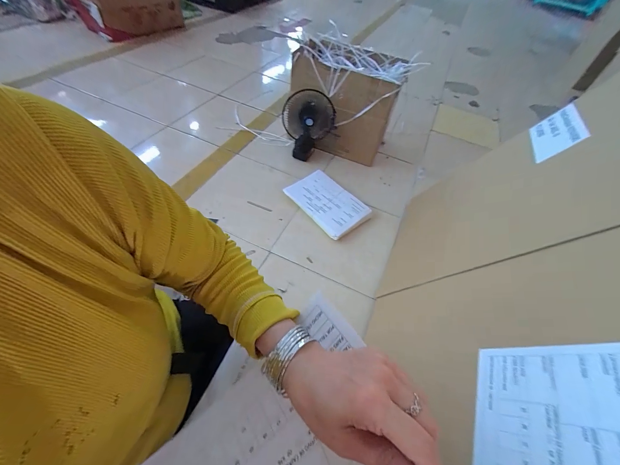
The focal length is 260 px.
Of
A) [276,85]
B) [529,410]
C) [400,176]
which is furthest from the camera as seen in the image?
[276,85]

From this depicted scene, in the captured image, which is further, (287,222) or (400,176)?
(400,176)

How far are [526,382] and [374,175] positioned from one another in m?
0.996

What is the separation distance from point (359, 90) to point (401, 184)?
0.446 metres

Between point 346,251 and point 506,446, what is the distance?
660 millimetres

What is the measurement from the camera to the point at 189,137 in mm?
1293

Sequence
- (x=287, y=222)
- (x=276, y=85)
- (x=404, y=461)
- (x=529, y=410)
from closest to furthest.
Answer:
(x=404, y=461) < (x=529, y=410) < (x=287, y=222) < (x=276, y=85)

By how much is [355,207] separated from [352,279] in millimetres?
308

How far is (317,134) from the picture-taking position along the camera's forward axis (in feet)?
4.122

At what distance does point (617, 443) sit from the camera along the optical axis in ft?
0.877

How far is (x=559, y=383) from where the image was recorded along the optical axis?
33.4 centimetres

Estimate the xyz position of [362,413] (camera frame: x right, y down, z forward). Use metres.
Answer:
(0.033, 0.114, 0.166)

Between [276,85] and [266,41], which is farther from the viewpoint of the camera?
[266,41]

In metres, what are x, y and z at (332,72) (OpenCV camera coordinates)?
(0.088, -0.637, 1.047)

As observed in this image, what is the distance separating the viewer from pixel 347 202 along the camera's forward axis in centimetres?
106.3

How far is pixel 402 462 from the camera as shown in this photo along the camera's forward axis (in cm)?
16.3

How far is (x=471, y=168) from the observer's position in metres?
0.948

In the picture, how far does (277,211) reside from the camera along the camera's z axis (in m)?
1.041

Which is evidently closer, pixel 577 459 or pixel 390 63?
pixel 577 459

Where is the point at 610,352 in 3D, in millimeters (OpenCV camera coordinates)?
(361, 145, 315)

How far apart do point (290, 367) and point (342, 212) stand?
34.26 inches

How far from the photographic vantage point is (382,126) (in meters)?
1.143

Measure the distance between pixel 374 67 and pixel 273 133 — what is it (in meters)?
0.545
